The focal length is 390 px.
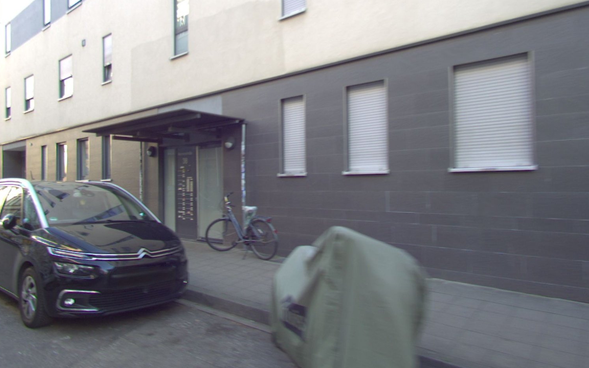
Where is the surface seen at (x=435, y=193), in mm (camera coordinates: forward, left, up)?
(5562, -1931, -117)

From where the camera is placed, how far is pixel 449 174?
5.49 meters

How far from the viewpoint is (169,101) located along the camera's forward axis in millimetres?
9307

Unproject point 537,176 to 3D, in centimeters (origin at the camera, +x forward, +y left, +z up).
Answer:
(486, -286, 8)

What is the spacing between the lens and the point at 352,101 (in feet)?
21.0

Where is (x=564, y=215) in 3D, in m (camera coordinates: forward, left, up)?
(4.71, -3.06, -0.35)

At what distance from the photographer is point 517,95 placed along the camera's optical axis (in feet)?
16.5

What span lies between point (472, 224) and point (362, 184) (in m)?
1.65

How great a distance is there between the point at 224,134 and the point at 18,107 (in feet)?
42.8

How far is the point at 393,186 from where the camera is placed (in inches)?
234

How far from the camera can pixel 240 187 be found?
787 cm

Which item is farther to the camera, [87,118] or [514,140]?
[87,118]

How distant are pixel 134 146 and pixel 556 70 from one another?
9090 millimetres

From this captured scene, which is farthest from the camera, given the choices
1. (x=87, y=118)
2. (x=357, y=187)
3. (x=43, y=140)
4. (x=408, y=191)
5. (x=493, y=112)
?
(x=43, y=140)

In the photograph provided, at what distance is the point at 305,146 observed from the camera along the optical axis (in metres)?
6.91

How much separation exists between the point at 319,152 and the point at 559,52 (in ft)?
11.1

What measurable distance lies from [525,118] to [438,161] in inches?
43.6

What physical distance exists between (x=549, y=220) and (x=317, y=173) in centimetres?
324

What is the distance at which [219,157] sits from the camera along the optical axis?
845 cm

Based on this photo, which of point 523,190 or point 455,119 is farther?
point 455,119

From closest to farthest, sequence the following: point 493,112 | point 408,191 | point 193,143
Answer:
point 493,112 → point 408,191 → point 193,143

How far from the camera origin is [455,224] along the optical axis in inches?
214

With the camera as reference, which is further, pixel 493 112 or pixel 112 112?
pixel 112 112
